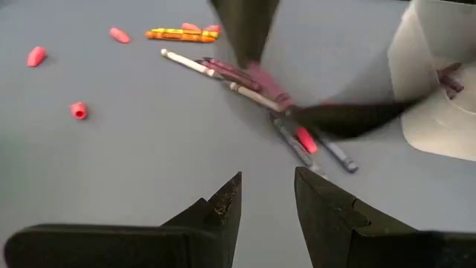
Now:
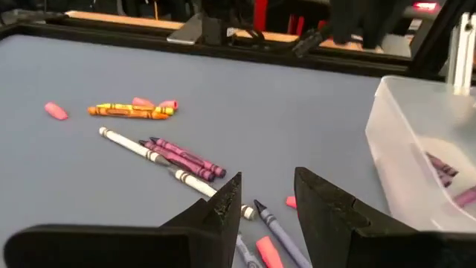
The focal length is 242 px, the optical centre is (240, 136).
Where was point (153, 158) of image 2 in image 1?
[210, 74]
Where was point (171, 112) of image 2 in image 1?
[216, 35]
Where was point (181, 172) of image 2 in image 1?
[234, 84]
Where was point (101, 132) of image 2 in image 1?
[163, 53]
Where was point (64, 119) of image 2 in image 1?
[128, 42]
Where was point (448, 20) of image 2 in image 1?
out of view
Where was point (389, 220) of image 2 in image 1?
on the gripper
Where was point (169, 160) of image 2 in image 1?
[223, 75]
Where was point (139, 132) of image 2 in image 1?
[194, 52]
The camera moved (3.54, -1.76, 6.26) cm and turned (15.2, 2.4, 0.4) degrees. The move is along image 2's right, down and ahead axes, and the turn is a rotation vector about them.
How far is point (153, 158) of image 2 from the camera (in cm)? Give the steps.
In image 1: (210, 74)
Lens distortion: small
With the camera's turn undone = (210, 74) rotated by (-15.2, -2.4, -0.4) degrees = (200, 140)
Disparity in x = 200 - 153 = 47 px
Pixels from centre = 200 - 240 = -40 px
Depth = (focal length · move right - pixels from centre · move ahead) / disparity = (242 · 3.54 - (-40) · 6.26) / 47 = (856.68 - (-250.4)) / 47 = 1107.08 / 47 = 23.6 cm
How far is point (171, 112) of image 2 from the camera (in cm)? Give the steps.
In image 1: (216, 35)
Lens distortion: small
With the camera's turn undone = (216, 35) rotated by (-15.2, -2.4, -0.4) degrees = (207, 104)
Disparity in x = 207 - 171 = 36 px
Pixels from centre = 207 - 240 = -33 px
Depth = (focal length · move right - pixels from centre · move ahead) / disparity = (242 · 3.54 - (-33) · 6.26) / 36 = (856.68 - (-206.58)) / 36 = 1063.26 / 36 = 29.5 cm
